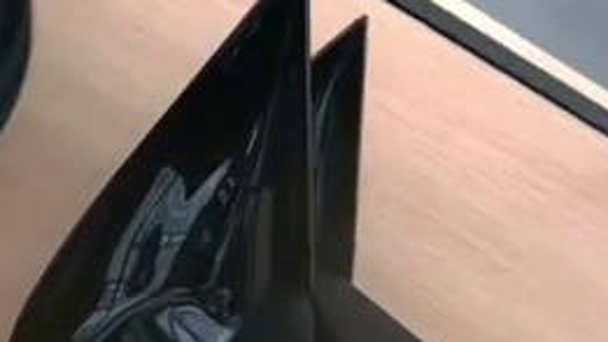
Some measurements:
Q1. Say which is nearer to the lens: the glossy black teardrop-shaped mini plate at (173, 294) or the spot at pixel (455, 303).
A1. the glossy black teardrop-shaped mini plate at (173, 294)

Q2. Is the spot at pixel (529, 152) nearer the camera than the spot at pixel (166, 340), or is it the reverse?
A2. the spot at pixel (166, 340)

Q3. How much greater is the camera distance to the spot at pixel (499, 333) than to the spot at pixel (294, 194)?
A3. 65 mm

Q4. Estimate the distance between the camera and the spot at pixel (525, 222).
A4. 183 mm

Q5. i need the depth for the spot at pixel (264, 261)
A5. 111 mm

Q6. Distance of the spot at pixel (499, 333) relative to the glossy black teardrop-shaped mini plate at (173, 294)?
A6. 88 mm

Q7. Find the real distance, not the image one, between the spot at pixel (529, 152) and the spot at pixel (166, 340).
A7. 109 mm

